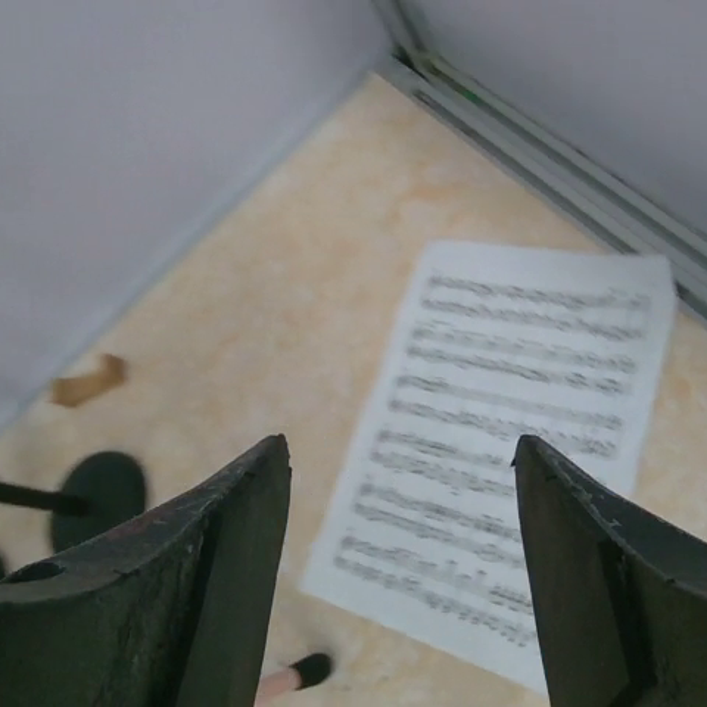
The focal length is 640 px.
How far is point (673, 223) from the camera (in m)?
0.457
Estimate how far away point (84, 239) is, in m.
0.626
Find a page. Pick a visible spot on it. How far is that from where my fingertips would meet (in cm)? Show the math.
Where the fingertips would meet: pixel (401, 446), depth ≈ 14.9 cm
Page: pixel (525, 354), depth ≈ 46.6 cm
Forward = object depth − fingertip depth = 46.6 − 14.9 = 31.7 cm
Right of the fingertips ≈ 8.1 cm
Down from the fingertips ≈ -2.3 cm
Distance = √(forward² + right² + down²) = √(31.7² + 8.1² + (-2.3)²) = 32.8 cm
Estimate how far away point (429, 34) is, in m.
0.636
